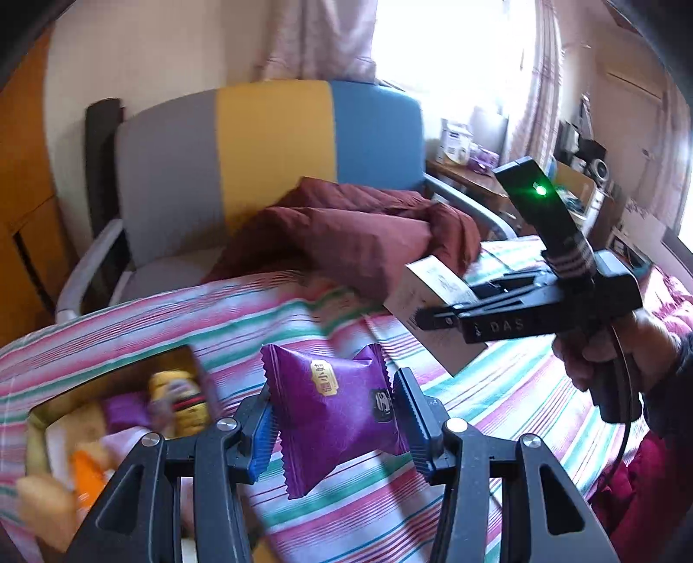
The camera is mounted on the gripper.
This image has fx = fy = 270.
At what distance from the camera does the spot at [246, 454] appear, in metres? Estimated at 0.065 m.
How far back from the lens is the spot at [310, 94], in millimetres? 684 mm from the camera.
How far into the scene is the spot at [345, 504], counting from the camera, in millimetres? Approximately 173 mm.
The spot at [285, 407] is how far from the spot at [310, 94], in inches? ~37.0 in
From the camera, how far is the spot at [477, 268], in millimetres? About 462 mm from the camera.
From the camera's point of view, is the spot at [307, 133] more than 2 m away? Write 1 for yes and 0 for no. 0
